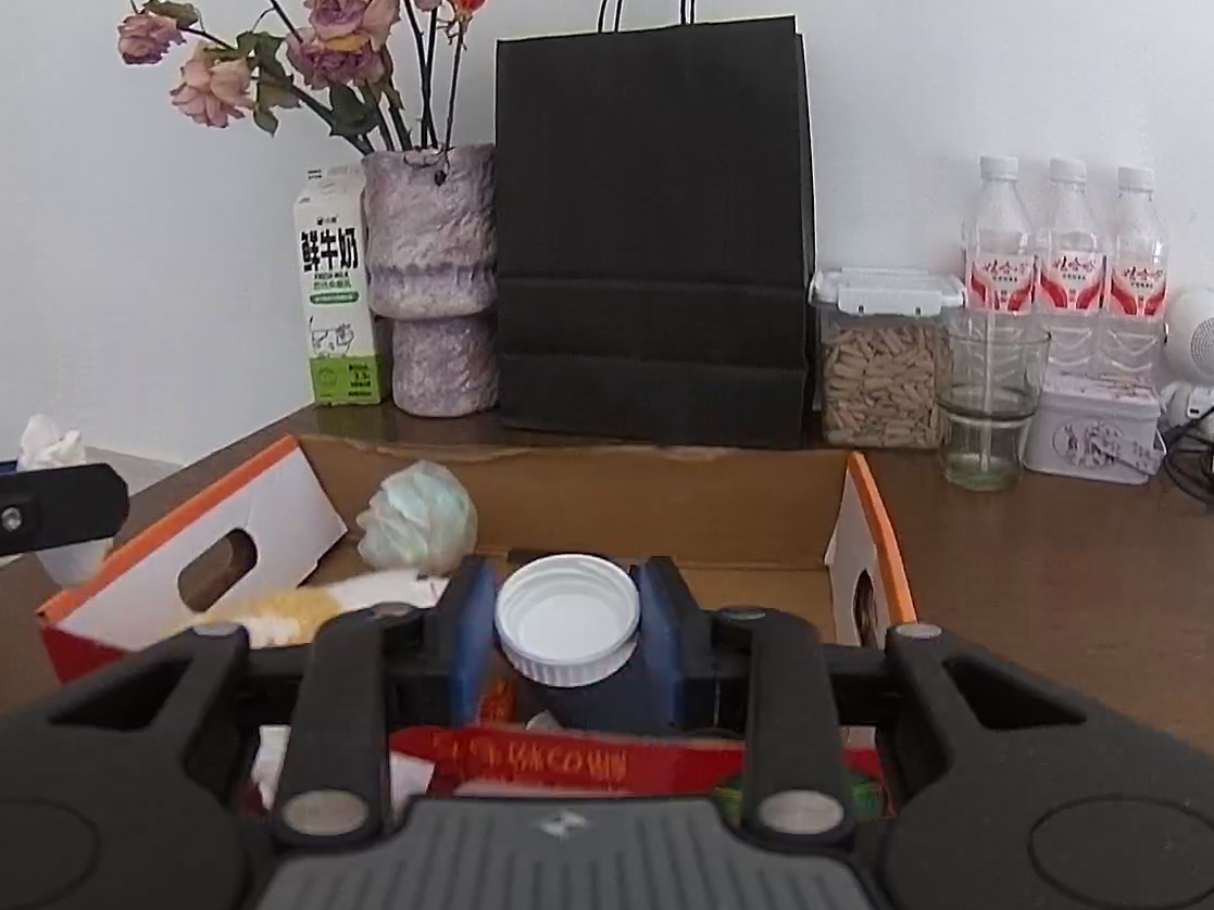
Input: Assess: is the round white ribbed plastic cap at pixel column 567, row 613 narrow enough for a finger spread of 0.8 cm? Reply YES or NO.
Output: NO
Input: Vertically in the image, from the black paper bag at pixel column 652, row 156 to the round white ribbed plastic cap at pixel column 567, row 613: up or down?
Output: down
Input: Would getting the black paper bag at pixel column 652, row 156 to the round white ribbed plastic cap at pixel column 567, row 613 involve moving it closer to the camera or farther from the camera?
Output: closer
